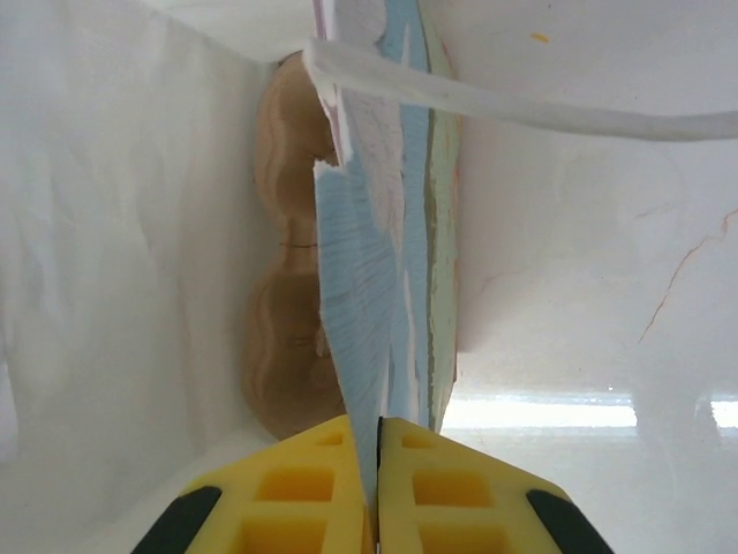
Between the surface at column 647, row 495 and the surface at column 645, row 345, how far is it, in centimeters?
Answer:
My estimate is 10.8 cm.
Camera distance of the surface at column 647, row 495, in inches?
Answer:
It's 12.1 in away.
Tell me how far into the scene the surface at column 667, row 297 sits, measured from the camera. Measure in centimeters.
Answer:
Maybe 27.9 cm.
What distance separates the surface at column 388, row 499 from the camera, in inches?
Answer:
The surface at column 388, row 499 sits about 2.5 in away.
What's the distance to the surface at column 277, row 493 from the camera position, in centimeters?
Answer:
Looks like 7.2 cm.
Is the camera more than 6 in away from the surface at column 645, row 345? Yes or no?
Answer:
yes
